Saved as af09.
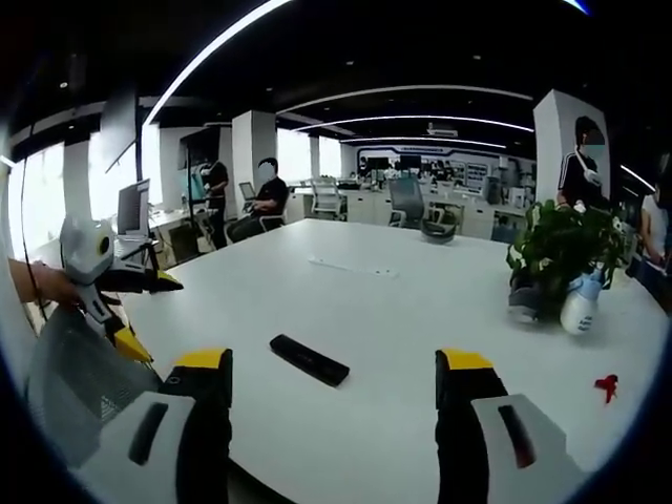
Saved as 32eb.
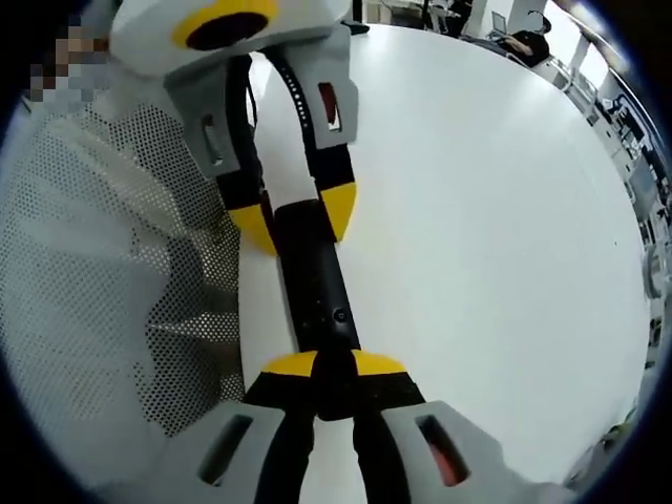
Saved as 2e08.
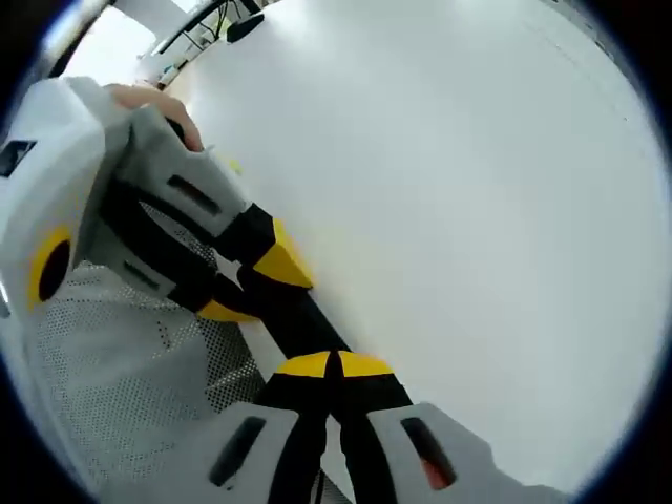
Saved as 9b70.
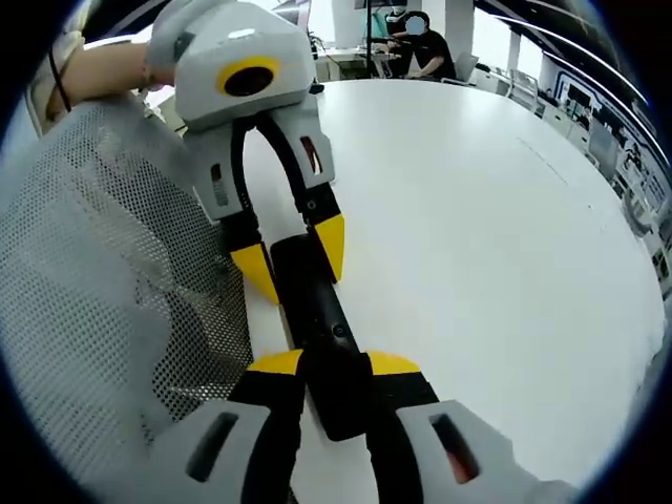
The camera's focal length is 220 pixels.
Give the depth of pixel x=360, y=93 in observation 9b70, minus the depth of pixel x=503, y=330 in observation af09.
0.3 feet

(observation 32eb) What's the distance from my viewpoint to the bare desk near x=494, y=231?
about 0.5 feet

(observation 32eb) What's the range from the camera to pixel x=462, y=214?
about 0.5 feet

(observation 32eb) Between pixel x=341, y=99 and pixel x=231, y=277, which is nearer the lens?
pixel x=341, y=99

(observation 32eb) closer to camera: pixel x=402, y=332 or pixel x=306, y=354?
pixel x=306, y=354

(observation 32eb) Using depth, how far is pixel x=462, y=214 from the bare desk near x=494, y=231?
about 0.1 feet

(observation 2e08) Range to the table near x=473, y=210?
about 0.4 feet

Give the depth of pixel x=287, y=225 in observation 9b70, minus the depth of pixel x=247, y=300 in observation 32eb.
0.2 feet

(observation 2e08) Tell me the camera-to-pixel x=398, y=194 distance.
about 0.5 feet

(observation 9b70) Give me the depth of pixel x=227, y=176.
about 0.4 feet

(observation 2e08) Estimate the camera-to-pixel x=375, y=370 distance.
about 0.3 feet

